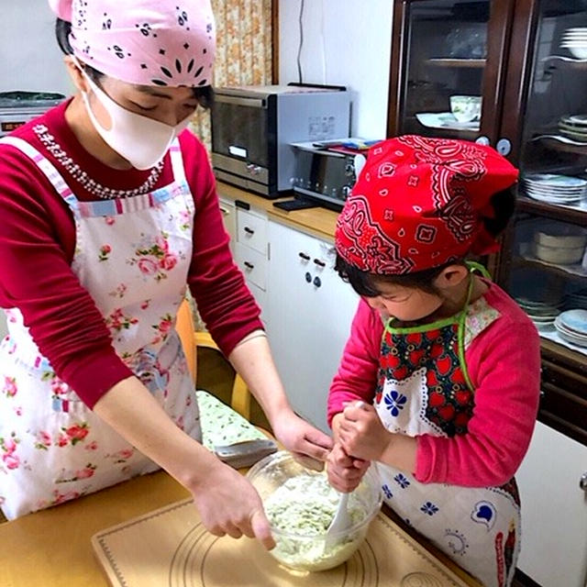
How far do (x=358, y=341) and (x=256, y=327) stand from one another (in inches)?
7.1

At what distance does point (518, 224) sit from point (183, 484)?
123 centimetres

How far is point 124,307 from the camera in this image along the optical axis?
3.26 feet

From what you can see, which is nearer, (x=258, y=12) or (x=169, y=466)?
(x=169, y=466)

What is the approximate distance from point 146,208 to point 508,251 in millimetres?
1110

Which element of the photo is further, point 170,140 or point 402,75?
point 402,75

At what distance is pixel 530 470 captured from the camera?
1.74 meters

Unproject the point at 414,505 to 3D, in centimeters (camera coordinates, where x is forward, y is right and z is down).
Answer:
(102, 19, 33)

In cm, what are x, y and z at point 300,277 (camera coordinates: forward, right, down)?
(247, 3, -6)

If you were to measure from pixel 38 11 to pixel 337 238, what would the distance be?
253 cm

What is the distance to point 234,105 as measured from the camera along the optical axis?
2.66m

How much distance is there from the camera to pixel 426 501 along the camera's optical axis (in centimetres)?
101

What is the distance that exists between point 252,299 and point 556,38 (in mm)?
1042

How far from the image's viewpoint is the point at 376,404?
41.4 inches

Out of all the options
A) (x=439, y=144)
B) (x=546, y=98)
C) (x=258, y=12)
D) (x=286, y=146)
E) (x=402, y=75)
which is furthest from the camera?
(x=258, y=12)

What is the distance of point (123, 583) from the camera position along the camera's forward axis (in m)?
0.84

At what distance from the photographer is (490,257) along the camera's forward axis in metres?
1.76

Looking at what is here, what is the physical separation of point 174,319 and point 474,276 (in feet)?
1.57

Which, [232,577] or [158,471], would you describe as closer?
[232,577]

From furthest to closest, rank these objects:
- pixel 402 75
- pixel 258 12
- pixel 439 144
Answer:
pixel 258 12
pixel 402 75
pixel 439 144

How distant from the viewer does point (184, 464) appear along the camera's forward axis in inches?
33.5

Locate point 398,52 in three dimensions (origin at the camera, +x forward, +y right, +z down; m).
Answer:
(1.93, 0.31, -0.71)

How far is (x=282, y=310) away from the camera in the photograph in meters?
2.65
